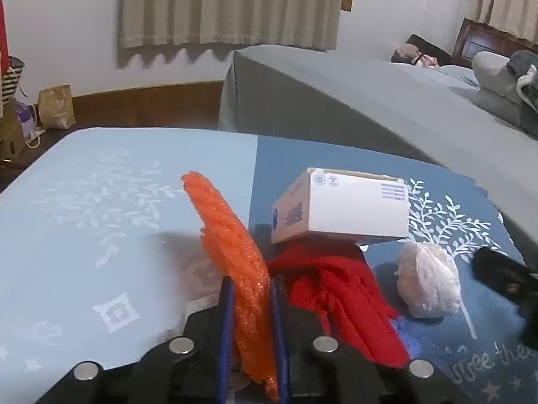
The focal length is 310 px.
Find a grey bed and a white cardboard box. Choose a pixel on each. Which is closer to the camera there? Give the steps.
Grey bed: pixel (430, 122), depth ≈ 74.6 cm
White cardboard box: pixel (346, 212), depth ≈ 14.1 cm
Comparison: 14.1 < 74.6
Answer: white cardboard box
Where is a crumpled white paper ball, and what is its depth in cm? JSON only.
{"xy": [430, 281], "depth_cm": 17.1}
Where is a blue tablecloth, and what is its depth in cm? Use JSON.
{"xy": [48, 245], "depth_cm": 21.2}
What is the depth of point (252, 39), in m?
1.864
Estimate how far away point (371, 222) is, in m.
0.142
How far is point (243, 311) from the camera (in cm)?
12.4
